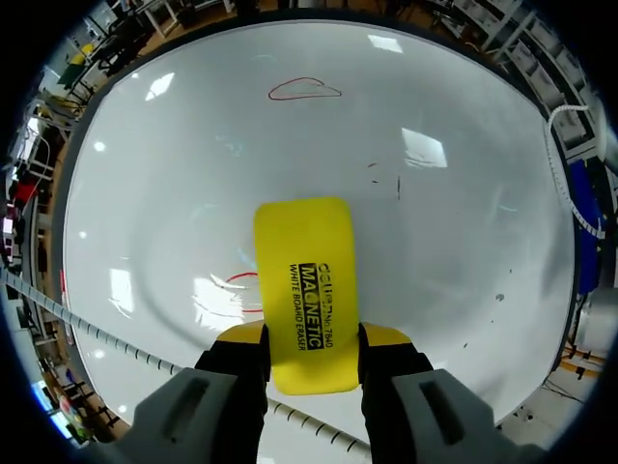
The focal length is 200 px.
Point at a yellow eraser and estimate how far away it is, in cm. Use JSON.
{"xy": [303, 236], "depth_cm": 9.7}
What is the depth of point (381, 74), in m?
0.137
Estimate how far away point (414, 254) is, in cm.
12.5
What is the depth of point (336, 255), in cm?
9.6
